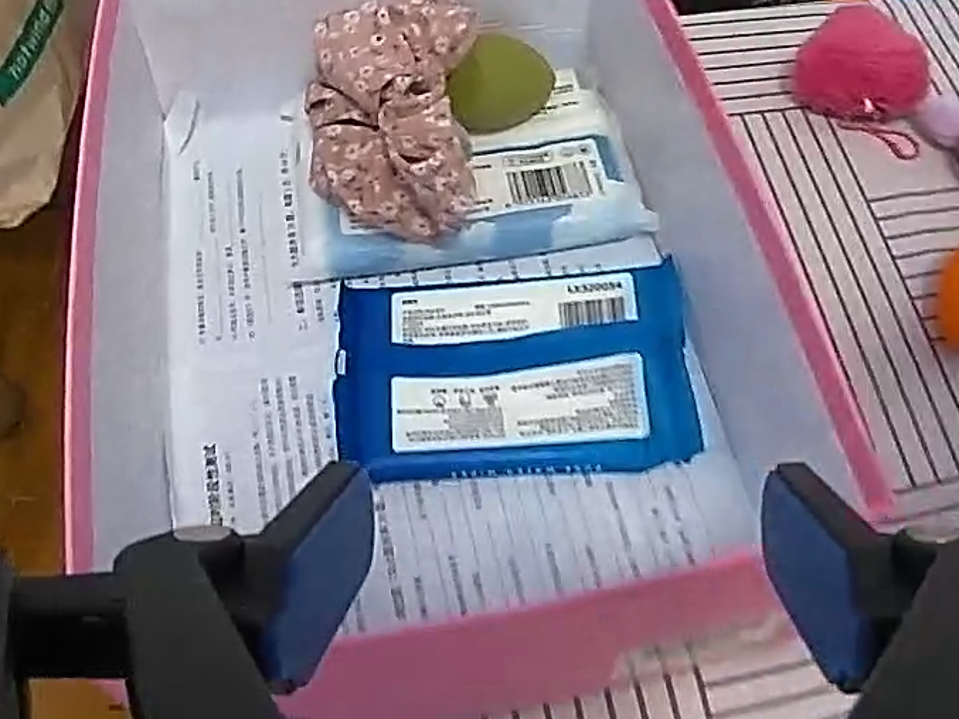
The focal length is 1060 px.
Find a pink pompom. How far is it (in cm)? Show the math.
Pixel: (860, 61)
Endpoints: (813, 33), (911, 114)
Span in pixels = √((911 − 813)² + (114 − 33)²) = 127 px
True span ≈ 5.9 cm
Distance = focal length × true span ÷ span in pixels = 1060 × 5.9 ÷ 127 = 49.2 cm
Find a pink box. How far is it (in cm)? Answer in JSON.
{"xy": [411, 656], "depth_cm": 23.8}
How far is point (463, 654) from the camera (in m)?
0.245
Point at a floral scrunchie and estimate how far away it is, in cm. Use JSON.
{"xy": [390, 139], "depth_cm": 38.1}
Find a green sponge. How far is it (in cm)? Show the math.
Pixel: (503, 85)
Endpoints: (461, 60), (535, 114)
Span in pixels = √((535 − 461)² + (114 − 60)²) = 92 px
True span ≈ 3.9 cm
Distance = focal length × true span ÷ span in pixels = 1060 × 3.9 ÷ 92 = 44.9 cm
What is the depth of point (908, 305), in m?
0.417
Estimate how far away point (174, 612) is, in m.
0.089
